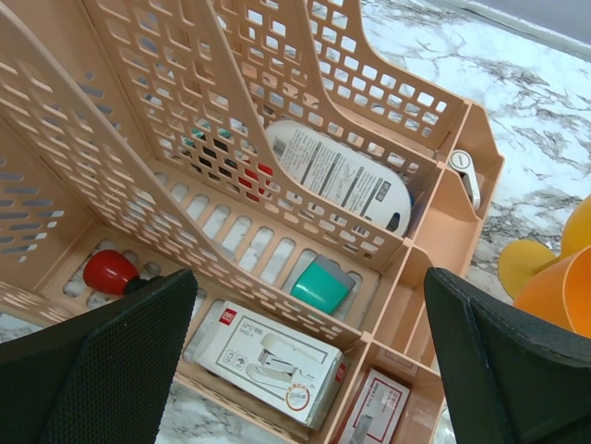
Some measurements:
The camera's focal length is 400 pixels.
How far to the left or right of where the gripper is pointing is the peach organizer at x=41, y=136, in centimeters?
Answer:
It comes to 15 cm left.
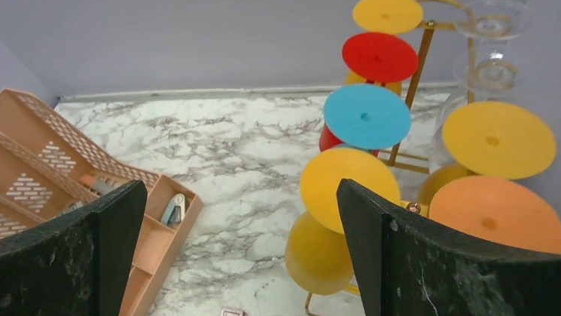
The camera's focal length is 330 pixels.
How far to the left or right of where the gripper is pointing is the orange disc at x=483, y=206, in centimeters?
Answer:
It comes to 17 cm right.
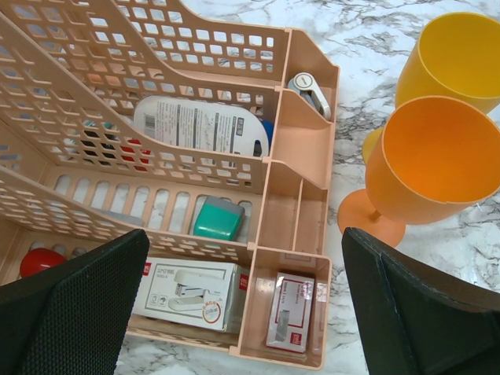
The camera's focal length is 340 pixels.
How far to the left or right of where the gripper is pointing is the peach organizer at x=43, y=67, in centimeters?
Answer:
It comes to 14 cm left.
